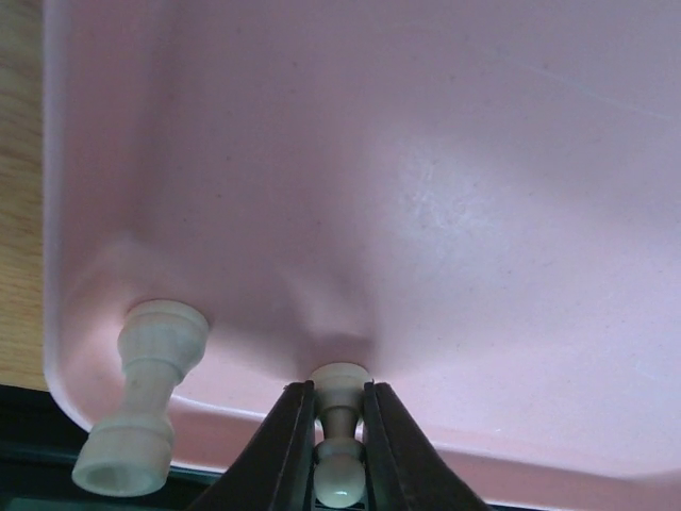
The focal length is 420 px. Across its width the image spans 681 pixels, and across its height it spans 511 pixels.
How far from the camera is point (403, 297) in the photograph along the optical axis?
0.282 feet

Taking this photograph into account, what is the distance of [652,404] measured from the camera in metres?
0.12

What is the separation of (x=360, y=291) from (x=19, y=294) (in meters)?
0.07

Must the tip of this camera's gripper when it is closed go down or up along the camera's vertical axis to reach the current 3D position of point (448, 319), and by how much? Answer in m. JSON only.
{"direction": "up", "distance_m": 0.021}

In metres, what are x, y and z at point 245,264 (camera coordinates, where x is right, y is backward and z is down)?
(-0.017, -0.078, 0.001)

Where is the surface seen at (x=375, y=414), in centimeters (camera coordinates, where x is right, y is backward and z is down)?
(0.7, -7.6, 2.9)

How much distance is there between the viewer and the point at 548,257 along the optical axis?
8.1 cm

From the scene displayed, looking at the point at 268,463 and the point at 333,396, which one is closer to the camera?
the point at 268,463

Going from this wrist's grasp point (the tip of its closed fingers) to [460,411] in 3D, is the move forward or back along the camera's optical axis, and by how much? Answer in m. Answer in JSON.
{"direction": "forward", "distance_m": 0.022}

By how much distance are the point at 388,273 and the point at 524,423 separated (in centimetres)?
7.8

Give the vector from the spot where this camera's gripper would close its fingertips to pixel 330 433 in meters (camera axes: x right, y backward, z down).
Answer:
(-0.002, 0.008, 0.003)

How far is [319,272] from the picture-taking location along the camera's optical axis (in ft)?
0.26

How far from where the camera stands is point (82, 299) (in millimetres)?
73

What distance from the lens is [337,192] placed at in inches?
2.72

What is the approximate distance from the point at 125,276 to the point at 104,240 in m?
0.01

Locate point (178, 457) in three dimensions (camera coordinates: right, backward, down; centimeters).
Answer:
(-3.9, -10.1, 4.9)

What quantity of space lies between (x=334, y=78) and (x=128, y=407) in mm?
63

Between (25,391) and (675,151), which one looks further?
(25,391)

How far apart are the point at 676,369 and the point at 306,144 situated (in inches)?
4.56

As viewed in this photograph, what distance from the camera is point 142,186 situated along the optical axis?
2.60 inches

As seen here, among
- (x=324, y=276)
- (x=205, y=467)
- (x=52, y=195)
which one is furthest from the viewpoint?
(x=205, y=467)

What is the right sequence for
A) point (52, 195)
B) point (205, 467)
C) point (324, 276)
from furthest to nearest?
point (205, 467), point (324, 276), point (52, 195)

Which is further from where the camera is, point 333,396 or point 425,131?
point 333,396

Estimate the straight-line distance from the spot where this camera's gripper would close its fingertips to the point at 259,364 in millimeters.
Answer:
21

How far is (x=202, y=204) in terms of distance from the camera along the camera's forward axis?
0.227 ft

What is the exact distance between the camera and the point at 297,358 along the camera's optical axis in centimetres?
9.7
